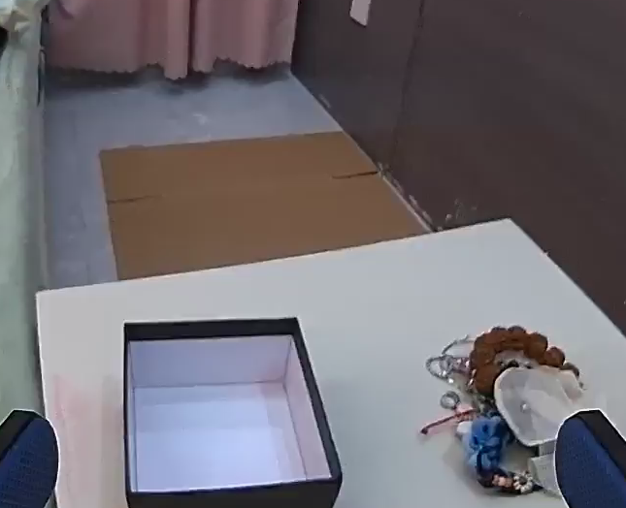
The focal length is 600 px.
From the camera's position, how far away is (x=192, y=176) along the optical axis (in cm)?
141.1

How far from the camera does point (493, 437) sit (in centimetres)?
34.8

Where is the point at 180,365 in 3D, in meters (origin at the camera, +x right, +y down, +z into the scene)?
(-0.082, 0.069, 0.362)

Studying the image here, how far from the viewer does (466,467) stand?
35.4 centimetres

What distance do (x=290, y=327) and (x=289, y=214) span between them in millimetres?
984

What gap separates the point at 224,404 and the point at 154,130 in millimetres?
1330

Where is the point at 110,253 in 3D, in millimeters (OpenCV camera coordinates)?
(-406, 0, 1151)

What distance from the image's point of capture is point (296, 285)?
0.47 meters

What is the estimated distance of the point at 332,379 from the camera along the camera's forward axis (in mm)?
402

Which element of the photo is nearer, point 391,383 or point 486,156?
point 391,383

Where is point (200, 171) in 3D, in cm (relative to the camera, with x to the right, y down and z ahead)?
(-27.5, -20.2, 143.4)

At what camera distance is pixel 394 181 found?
1465 millimetres

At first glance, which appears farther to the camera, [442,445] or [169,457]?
[442,445]

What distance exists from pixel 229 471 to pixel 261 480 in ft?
0.06

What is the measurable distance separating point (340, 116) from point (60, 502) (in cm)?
151.7

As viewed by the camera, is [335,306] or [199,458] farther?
[335,306]

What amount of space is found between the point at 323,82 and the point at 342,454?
1.54m

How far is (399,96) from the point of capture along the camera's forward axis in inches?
54.83

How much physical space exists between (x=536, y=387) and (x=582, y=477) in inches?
11.49

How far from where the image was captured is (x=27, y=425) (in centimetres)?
8.9

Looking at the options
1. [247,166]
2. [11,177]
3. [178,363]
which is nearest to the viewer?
[178,363]

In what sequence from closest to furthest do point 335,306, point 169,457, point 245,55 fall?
point 169,457
point 335,306
point 245,55

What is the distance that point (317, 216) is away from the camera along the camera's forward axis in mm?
1339
